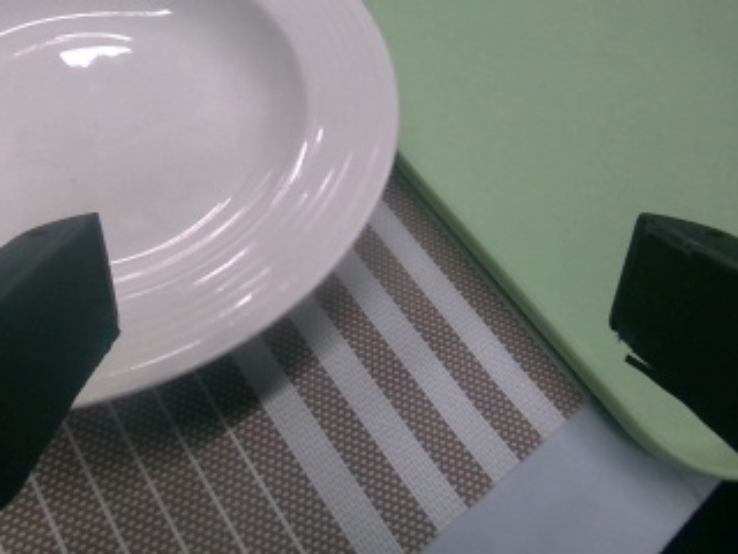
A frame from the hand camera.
the spot at (727, 255) z distance from camera - 7.3 cm
the spot at (213, 352) distance from viewpoint - 12.2 cm
the spot at (517, 160) → the spot at (561, 169) length - 1.9 cm
the spot at (441, 492)/the spot at (192, 340) closer to camera - the spot at (192, 340)
distance camera to the spot at (314, 86) - 17.4 cm
measured depth of the spot at (561, 169) - 21.6 cm
